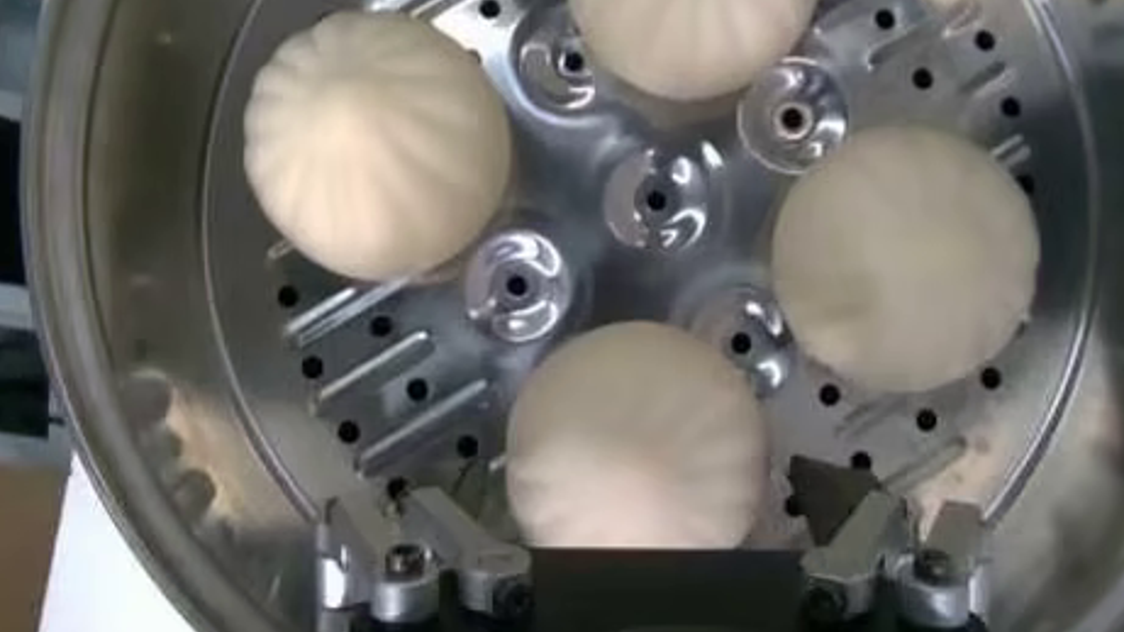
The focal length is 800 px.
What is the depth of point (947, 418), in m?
0.25
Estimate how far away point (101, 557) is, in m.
0.39
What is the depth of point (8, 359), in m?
0.90
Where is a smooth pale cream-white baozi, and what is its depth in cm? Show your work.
Pixel: (376, 123)
Edges: (280, 48), (471, 240)
Size in the image = √((471 - 280)² + (240 - 48)²) = 271 px
True size ≈ 7.2 cm
Distance = focal length · true size / size in the image = 800 · 7.2 / 271 = 21.3 cm
